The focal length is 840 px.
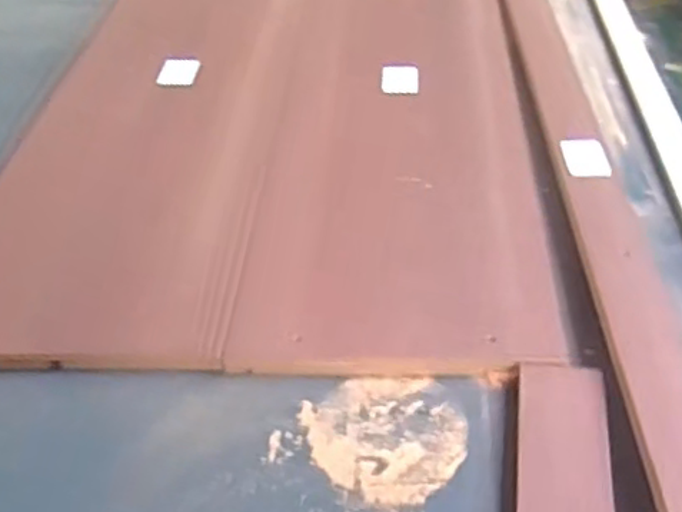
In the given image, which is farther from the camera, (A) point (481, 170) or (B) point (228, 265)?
(A) point (481, 170)

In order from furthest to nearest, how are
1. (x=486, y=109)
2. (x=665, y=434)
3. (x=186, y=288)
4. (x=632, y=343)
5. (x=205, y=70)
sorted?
1. (x=205, y=70)
2. (x=486, y=109)
3. (x=186, y=288)
4. (x=632, y=343)
5. (x=665, y=434)

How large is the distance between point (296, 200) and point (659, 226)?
1.176 feet

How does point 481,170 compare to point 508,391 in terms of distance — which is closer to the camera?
point 508,391

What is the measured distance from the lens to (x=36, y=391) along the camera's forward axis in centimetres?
70.3

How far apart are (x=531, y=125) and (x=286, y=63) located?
0.341 metres

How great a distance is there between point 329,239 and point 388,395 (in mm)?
181

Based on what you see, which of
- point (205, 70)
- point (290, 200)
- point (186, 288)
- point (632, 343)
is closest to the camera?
point (632, 343)

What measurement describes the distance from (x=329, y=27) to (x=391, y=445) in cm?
68.7

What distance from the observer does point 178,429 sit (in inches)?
26.09

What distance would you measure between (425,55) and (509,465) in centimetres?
62.9

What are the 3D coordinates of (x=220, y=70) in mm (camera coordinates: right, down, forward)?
(-150, -234, 1073)

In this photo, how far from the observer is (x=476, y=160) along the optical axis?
2.895ft

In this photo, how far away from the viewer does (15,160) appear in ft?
3.008

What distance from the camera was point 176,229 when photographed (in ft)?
2.681

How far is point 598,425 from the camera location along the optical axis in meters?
0.604

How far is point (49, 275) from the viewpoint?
787 millimetres

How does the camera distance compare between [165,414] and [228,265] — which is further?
[228,265]

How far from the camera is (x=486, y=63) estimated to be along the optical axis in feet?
3.404

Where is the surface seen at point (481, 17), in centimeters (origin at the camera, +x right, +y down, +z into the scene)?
(19.0, -32.3, 112.8)

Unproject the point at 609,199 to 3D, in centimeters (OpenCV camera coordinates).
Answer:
(25.7, -5.4, 78.9)

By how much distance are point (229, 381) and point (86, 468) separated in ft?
0.412

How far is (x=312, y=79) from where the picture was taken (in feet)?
3.458
